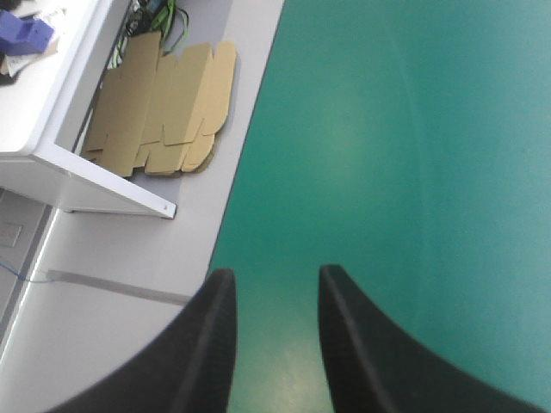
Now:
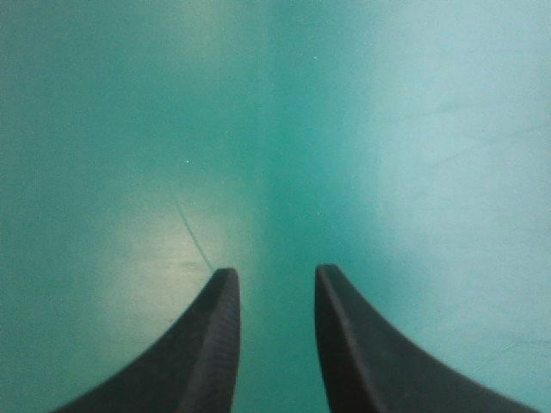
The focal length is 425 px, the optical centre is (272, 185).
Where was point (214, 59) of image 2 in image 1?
[390, 228]
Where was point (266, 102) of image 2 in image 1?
[429, 262]
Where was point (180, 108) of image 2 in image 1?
[363, 260]
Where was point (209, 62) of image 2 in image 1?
[387, 230]
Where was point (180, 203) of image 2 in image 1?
hidden
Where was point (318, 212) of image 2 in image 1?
[472, 354]
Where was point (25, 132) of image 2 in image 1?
[254, 264]
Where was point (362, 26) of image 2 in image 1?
[507, 215]
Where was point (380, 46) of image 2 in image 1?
[522, 231]
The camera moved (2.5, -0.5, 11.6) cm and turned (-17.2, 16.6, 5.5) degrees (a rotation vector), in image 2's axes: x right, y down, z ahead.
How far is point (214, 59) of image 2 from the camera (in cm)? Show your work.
Match in image 1: (390, 228)
Lens distortion: small
Corrected for the turn = (390, 228) rotated by (17.2, -16.6, -5.5) degrees = (262, 94)
Parallax in x = 262 - 214 = 48 px
Pixels from centre = 262 - 272 = -10 px
Depth = (focal length * move right - pixels from centre * move ahead) / parallax = (425 * 2.5 - (-10) * 11.6) / 48 = (1062.5 - (-116)) / 48 = 1178.5 / 48 = 24.6 cm
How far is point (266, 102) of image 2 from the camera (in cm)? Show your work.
Match in image 1: (429, 262)
Lens distortion: small
Corrected for the turn = (429, 262) rotated by (17.2, -16.6, -5.5) degrees = (298, 123)
Parallax in x = 298 - 266 = 32 px
Pixels from centre = 298 - 272 = 26 px
Depth = (focal length * move right - pixels from centre * move ahead) / parallax = (425 * 2.5 - 26 * 11.6) / 32 = (1062.5 - 301.6) / 32 = 760.9 / 32 = 23.8 cm
